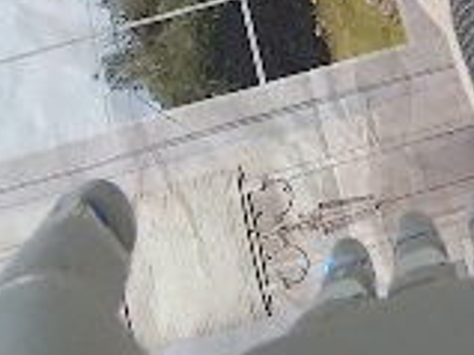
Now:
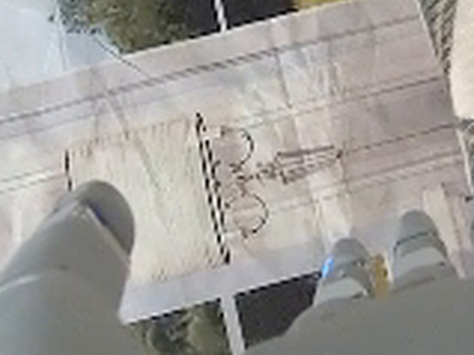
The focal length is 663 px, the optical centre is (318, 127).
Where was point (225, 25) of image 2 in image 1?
[263, 78]
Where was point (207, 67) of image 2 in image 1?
[245, 120]
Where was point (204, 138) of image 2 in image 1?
[246, 190]
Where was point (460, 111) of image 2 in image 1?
out of view
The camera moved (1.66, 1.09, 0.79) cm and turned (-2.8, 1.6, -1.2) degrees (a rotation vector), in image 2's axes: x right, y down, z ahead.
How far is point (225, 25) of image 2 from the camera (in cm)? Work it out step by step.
Match in image 1: (263, 78)
Lens distortion: small, but non-square pixels can throw off triangulation
Depth by eye ≈ 53.6 cm
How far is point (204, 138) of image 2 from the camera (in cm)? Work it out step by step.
Match in image 1: (246, 190)
Lens distortion: small, but non-square pixels can throw off triangulation
Depth by eye ≈ 52.3 cm
